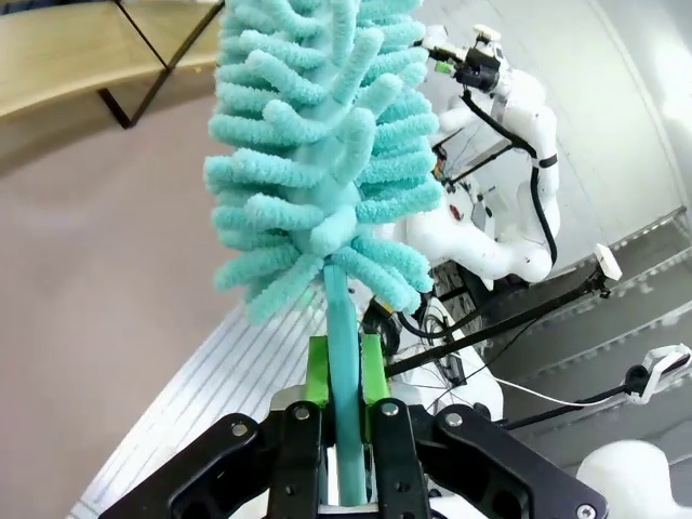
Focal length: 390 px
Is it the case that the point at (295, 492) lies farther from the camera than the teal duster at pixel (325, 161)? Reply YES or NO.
NO
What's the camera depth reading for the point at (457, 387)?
The point at (457, 387) is at a depth of 122.3 cm.
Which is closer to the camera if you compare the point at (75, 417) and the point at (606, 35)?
In the depth comparison of the point at (75, 417) and the point at (606, 35), the closer one is the point at (75, 417).
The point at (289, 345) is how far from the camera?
The camera's distance to the point at (289, 345) comes out to 76.5 cm.
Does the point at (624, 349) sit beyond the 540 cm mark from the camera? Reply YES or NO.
NO
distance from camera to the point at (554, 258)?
The point at (554, 258) lies at roughly 99.2 cm from the camera.
